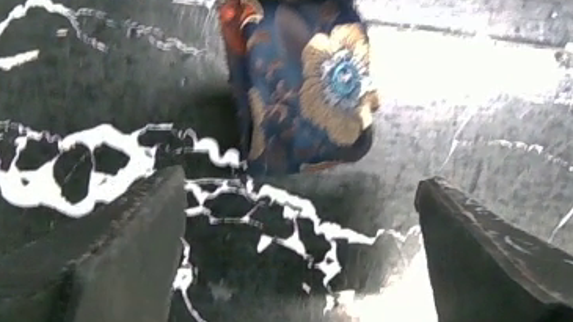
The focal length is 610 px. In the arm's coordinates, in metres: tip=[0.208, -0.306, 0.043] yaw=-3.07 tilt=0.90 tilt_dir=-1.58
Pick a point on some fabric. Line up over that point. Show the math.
Fabric: at (297, 54)
Spot straight below the gripper: (294, 179)
Error right in the picture: about -0.002 m
Error up in the picture: about 0.033 m
Picture right, in the arm's axes = (cos(yaw), sin(yaw)) = (cos(-3.07), sin(-3.07)) = (-0.997, -0.072)
Picture up, in the arm's axes = (-sin(yaw), cos(yaw)) = (0.072, -0.997)
Move = error right * picture right + error up * picture up = -0.002 * (-0.997, -0.072) + 0.033 * (0.072, -0.997) = (0.004, -0.033) m
New position = tip + move = (0.208, -0.306) + (0.004, -0.033) = (0.212, -0.339) m
Distance to move = sqrt(0.004^2 + (-0.033)^2) = 0.033 m
Lined up before the move (within 0.02 m)? 0.033 >= 0.02, so no
